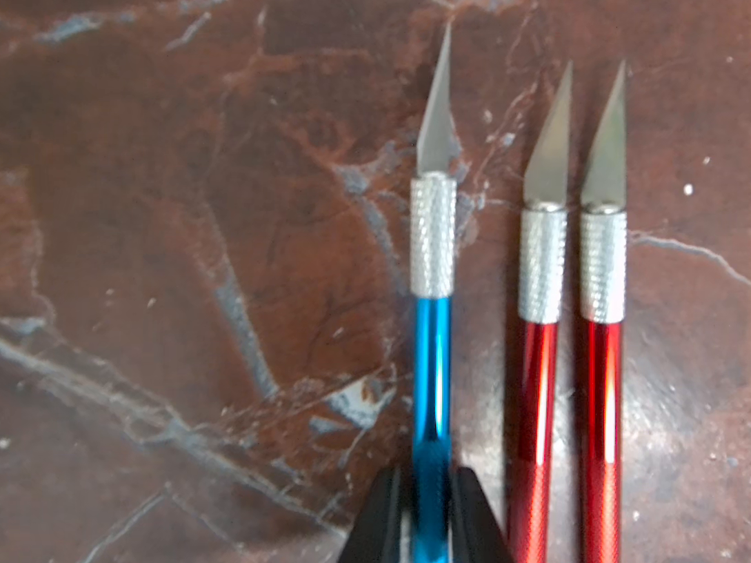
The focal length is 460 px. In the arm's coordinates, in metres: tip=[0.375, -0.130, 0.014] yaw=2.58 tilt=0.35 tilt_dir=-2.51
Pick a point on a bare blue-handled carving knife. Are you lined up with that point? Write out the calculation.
Bare blue-handled carving knife: at (432, 376)
Going straight down, the gripper lands at: (425, 491)
Gap right in the picture ≈ 0.002 m
Gap up in the picture ≈ 0.024 m
Picture right, in the arm's axes = (cos(yaw), sin(yaw)) = (cos(2.58), sin(2.58)) = (-0.846, 0.533)
Picture up, in the arm's axes = (-sin(yaw), cos(yaw)) = (-0.533, -0.846)
Move = gap right · picture right + gap up · picture up = 0.002 · (-0.846, 0.533) + 0.024 · (-0.533, -0.846) = (-0.014, -0.019) m
Goal = tip + move = (0.375, -0.130) + (-0.014, -0.019) = (0.361, -0.149) m
Length of the move = √((-0.014)² + (-0.019)²) = 0.024 m
Lined up (within 0.02 m)? 0.024 ≥ 0.02, so no
